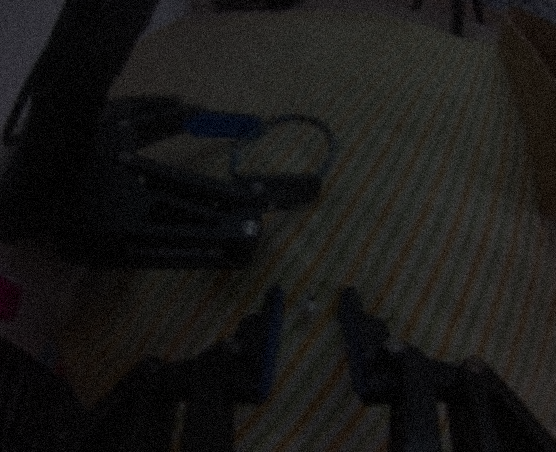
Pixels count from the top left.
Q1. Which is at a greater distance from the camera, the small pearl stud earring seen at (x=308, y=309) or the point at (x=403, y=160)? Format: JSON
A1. {"estimate": "point at (x=403, y=160)"}

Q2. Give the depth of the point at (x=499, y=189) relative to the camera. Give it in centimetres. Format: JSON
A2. {"estimate_cm": 12.2}

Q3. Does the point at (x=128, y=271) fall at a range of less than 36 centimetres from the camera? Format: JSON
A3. {"estimate": true}

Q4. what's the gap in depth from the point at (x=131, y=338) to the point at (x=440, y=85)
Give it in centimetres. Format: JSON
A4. {"estimate_cm": 3.4}

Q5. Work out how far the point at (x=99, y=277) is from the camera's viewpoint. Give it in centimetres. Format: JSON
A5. {"estimate_cm": 13.1}

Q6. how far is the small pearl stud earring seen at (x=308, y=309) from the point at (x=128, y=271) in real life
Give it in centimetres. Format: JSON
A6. {"estimate_cm": 12.2}

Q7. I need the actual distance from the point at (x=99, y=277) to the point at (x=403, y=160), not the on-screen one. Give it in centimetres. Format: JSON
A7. {"estimate_cm": 19.2}

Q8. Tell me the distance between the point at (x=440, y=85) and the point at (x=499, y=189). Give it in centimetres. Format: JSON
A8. {"estimate_cm": 10.8}

